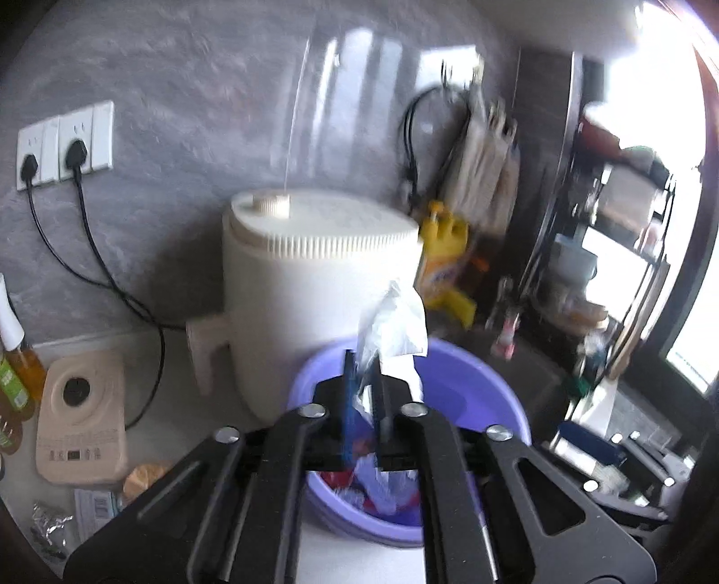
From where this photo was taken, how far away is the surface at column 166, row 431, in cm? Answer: About 26.0cm
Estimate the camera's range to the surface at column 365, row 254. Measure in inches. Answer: About 8.9in
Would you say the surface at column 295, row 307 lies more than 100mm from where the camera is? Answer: Yes
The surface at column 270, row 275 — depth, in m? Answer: About 0.204m
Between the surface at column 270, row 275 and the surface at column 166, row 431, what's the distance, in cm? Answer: About 27.4cm
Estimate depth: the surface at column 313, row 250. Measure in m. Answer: About 0.201m
